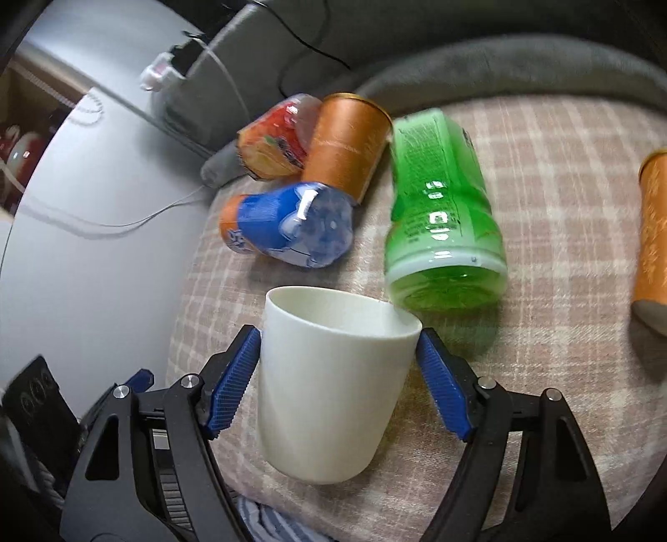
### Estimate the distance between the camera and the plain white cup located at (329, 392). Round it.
about 8 centimetres

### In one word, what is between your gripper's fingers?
Cup

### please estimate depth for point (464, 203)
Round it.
about 10 centimetres

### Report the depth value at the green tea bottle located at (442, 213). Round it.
about 11 centimetres

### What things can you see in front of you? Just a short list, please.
White cup, green bottle, blue-labelled bottle, red-labelled bottle, brown-orange cups, plaid cloth, cables

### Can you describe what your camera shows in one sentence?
A black gripper with blue pads is around a white cup above a plaid cloth surface, where bottles and brown-orange cups are lying or standing nearby.

